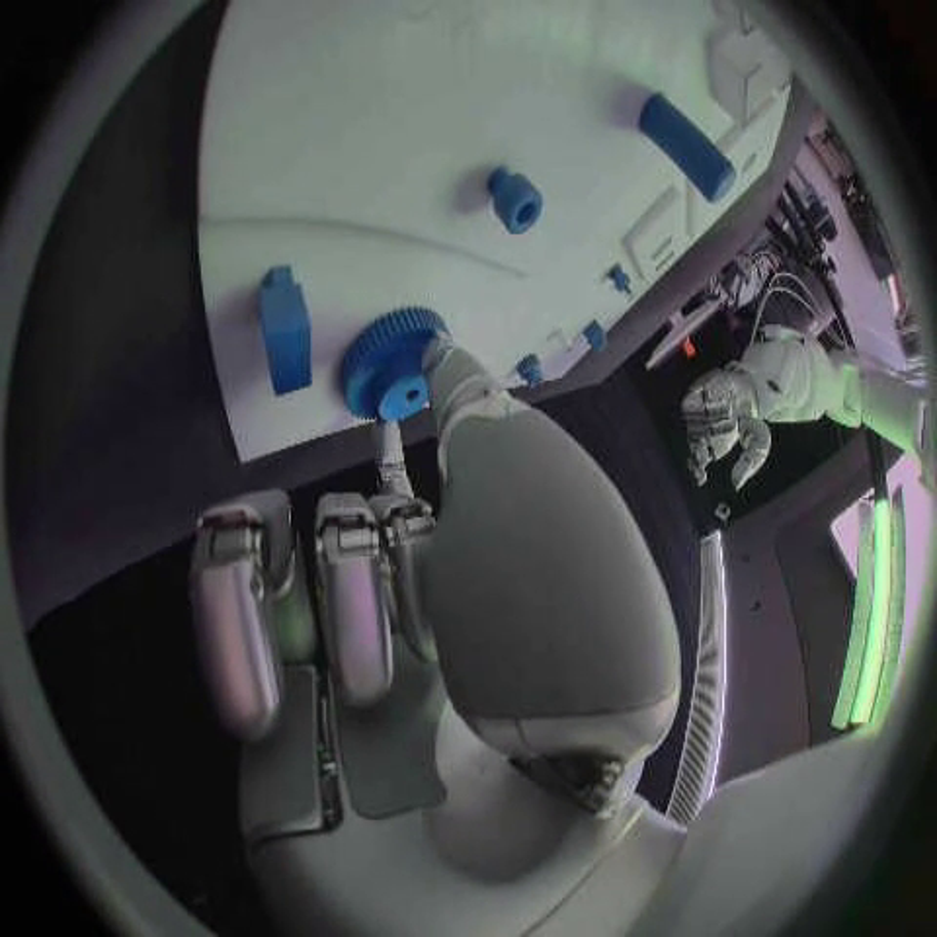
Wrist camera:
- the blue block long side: 3.2 centimetres
